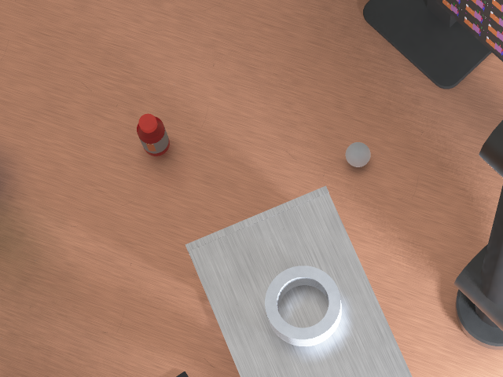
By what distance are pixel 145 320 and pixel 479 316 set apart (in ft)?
1.822

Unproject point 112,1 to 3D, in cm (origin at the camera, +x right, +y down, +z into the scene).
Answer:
(-25.0, -33.7, 280.9)

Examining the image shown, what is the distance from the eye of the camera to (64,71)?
2.774 m

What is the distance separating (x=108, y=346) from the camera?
2.614 meters

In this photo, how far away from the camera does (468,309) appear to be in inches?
100.33

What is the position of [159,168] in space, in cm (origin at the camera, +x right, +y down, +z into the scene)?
(-15.9, -3.5, 270.3)

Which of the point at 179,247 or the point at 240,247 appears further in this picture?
the point at 179,247

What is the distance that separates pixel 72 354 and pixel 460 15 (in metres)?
0.862

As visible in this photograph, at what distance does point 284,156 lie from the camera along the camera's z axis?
2692mm

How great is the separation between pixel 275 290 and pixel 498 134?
560 millimetres

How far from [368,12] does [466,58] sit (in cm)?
19.1

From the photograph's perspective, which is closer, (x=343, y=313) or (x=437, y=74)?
(x=343, y=313)

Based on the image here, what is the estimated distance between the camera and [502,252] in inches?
84.72

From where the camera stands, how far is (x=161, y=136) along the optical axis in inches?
104.04

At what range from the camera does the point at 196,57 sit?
276.2cm

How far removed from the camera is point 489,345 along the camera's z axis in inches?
99.70
